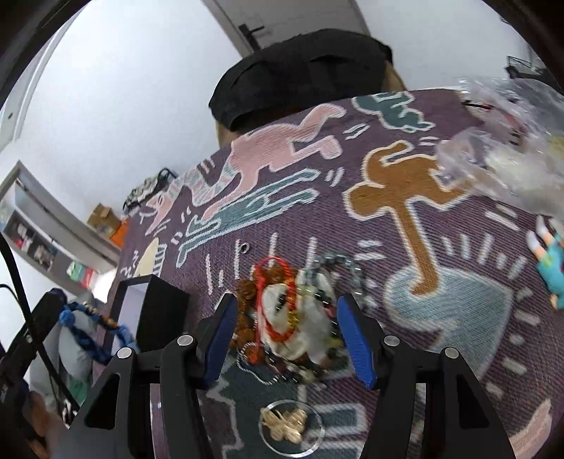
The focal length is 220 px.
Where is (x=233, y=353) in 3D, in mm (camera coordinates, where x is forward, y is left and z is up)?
(178, 48, -102)

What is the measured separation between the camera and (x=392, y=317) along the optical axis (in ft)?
0.46

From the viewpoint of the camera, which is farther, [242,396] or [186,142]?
[186,142]

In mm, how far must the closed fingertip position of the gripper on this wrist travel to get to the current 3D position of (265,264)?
93

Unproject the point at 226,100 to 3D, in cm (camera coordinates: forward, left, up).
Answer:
(45.1, 15.1, 36.2)

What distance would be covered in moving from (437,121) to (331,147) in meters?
0.17

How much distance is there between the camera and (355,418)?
0.11 meters

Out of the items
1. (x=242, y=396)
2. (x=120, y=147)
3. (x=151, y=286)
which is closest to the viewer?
(x=242, y=396)

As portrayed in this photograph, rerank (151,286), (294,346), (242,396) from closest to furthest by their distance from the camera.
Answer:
(294,346)
(242,396)
(151,286)

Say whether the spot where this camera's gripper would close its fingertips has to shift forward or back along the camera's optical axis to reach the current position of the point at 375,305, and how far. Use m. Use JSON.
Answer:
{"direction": "forward", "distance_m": 0.022}

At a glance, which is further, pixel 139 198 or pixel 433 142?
pixel 139 198

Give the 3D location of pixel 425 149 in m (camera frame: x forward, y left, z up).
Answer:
(0.206, -0.170, 0.113)

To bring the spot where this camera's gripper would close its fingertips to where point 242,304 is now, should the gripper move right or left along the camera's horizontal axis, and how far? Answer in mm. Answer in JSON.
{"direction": "left", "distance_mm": 40}

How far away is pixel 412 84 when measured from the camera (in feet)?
2.79

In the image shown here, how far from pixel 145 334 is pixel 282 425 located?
157 millimetres

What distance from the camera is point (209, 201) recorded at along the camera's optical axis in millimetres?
350

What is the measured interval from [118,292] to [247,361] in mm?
217

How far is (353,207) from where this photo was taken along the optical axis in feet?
0.69

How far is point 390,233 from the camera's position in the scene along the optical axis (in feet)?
0.58

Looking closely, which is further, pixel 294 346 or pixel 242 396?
pixel 242 396

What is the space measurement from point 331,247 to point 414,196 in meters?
0.10

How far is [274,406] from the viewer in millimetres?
137

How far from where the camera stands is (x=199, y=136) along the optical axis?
1.46 metres

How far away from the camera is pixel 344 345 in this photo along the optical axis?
0.15 m

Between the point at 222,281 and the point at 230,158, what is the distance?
0.23 m

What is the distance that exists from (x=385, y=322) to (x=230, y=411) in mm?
153

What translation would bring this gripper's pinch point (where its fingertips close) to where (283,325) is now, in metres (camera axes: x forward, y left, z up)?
(0.000, 0.002, -0.015)
